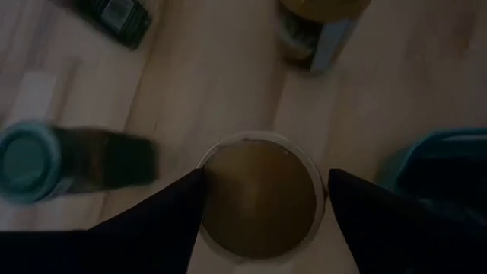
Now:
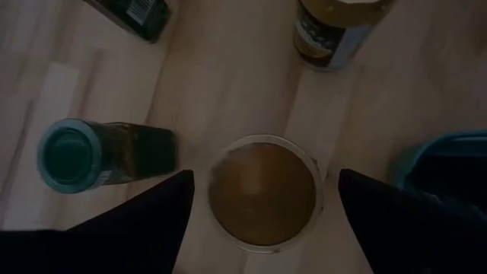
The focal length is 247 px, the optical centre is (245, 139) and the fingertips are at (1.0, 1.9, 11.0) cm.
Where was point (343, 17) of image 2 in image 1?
[320, 8]
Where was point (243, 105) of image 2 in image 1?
[225, 110]
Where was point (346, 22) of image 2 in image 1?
[324, 15]
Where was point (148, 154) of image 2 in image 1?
[120, 162]
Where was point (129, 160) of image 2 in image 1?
[96, 166]
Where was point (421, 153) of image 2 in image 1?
[410, 152]
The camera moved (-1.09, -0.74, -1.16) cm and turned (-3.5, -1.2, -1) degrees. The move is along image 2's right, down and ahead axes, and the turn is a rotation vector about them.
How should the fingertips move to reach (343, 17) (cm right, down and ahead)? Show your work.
Match in image 1: (320, 8)
Lens distortion: small
With the camera's turn undone = (320, 8) rotated by (3.5, 1.2, 1) degrees = (331, -12)
Disparity in y = -12 − 17 = -29 px
Pixels from centre = -12 − 139 = -151 px
Depth = (focal length × move down − pixels from centre × move ahead) ÷ disparity = (247 × (-0.74) − (-151) × (-1.16)) ÷ (-29) = (-182.78 − 175.16) ÷ (-29) = -357.94 ÷ (-29) = 12.3 cm
Right of the camera = (x − centre x) × depth ÷ focal length = (343 − 245) × 12.3 ÷ 247 = 4.9 cm
Down from the camera = (y − centre y) × depth ÷ focal length = (17 − 139) × 12.3 ÷ 247 = -6.1 cm
Offset = (right, down, depth) − fingertips = (4.9, -6.1, 12.3) − (1.0, 1.9, 11.0) = (3.9, -8.0, 1.3) cm
Would the fingertips close on that exact spot? no
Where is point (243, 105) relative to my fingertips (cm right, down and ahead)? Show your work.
Match in image 1: (225, 110)
Lens distortion: small
With the camera's turn undone = (225, 110) rotated by (3.5, 1.2, 1) degrees = (231, 94)
Disparity in x = 231 − 243 = -12 px
Pixels from centre = 231 − 245 = -14 px
Depth = (focal length × move right − pixels from centre × move ahead) ÷ disparity = (247 × (-1.09) − (-14) × (-1.16)) ÷ (-12) = (-269.23 − 16.24) ÷ (-12) = -285.47 ÷ (-12) = 23.8 cm
Right of the camera = (x − centre x) × depth ÷ focal length = (243 − 245) × 23.8 ÷ 247 = -0.2 cm
Down from the camera = (y − centre y) × depth ÷ focal length = (105 − 139) × 23.8 ÷ 247 = -3.3 cm
Offset = (right, down, depth) − fingertips = (-0.2, -3.3, 23.8) − (1.0, 1.9, 11.0) = (-1.2, -5.2, 12.8) cm
Would the fingertips close on that exact spot? no
